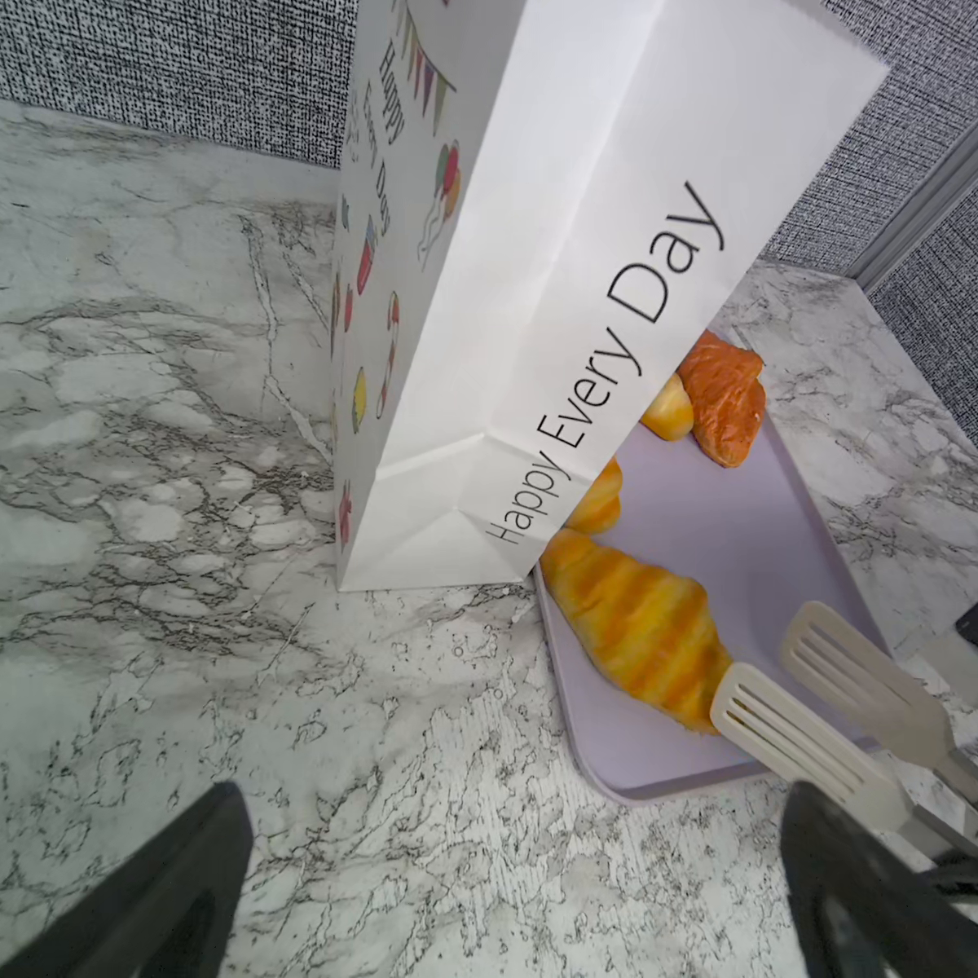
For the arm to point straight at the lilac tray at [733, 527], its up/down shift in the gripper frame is 119 mm down.
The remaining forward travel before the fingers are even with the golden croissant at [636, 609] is 181 mm.
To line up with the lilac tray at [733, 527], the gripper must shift right.
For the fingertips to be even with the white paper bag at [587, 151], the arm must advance 95 mm.
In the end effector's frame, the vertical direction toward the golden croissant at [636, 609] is down.
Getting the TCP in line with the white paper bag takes 21 mm right and 100 mm up.
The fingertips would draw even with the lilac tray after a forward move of 307 mm.
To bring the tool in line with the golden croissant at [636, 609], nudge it right.
